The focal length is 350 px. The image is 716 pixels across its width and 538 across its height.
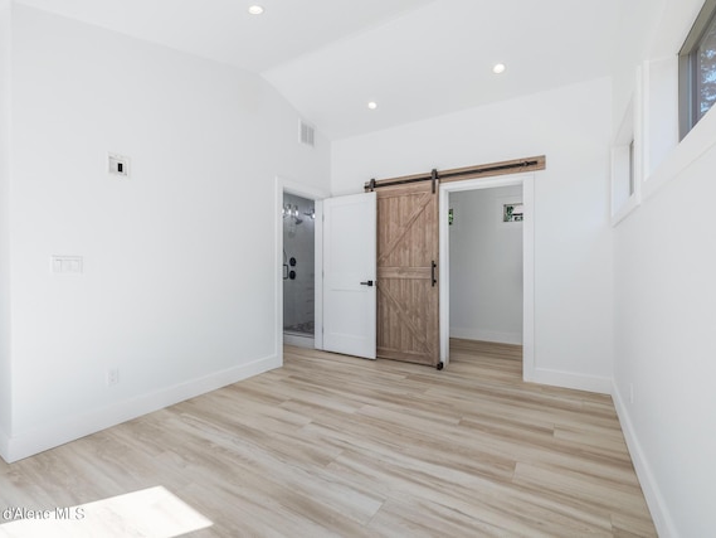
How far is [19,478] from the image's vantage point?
205 cm

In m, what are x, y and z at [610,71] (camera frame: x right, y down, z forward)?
(2.37, -1.85, 3.25)

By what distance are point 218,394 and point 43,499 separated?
1.51 meters

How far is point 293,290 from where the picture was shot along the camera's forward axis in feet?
20.7

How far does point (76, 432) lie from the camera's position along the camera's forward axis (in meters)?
2.49

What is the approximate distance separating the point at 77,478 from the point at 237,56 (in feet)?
11.8

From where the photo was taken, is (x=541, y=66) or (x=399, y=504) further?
(x=541, y=66)

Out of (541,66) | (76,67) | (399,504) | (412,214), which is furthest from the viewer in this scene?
(412,214)

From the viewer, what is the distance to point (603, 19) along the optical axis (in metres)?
2.76

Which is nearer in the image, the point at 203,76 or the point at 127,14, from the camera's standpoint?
the point at 127,14

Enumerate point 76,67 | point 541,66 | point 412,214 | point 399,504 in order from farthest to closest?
point 412,214 > point 541,66 > point 76,67 > point 399,504

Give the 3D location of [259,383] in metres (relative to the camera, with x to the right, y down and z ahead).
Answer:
(-1.02, 1.19, 3.62)

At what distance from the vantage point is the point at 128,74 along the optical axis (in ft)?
9.22

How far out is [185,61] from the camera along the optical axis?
3197 mm

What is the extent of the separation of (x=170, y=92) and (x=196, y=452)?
9.70 ft

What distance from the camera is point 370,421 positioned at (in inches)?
108

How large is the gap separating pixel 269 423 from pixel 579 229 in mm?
3361

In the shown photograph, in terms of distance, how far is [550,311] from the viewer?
3.58 metres

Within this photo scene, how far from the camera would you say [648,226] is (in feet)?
6.30

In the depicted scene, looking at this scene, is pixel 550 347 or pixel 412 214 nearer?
pixel 550 347

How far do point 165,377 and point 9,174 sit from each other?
185 centimetres

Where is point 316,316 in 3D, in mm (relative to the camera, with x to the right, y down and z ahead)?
(-596, 689, 5001)

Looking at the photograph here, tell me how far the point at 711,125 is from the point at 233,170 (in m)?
3.55
